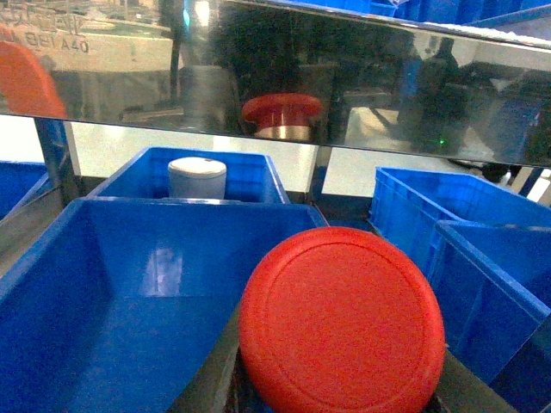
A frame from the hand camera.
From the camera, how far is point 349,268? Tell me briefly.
Around 2.6 inches.
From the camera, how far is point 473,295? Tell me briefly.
Around 19.8 inches.
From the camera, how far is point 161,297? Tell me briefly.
Around 22.6 inches.
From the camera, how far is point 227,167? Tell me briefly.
Around 37.6 inches.
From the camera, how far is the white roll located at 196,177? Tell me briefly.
Around 32.6 inches.
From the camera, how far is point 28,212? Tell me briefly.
Around 29.5 inches.
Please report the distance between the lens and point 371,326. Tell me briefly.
The depth is 2.5 inches.
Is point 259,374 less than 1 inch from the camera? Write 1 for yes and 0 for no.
0
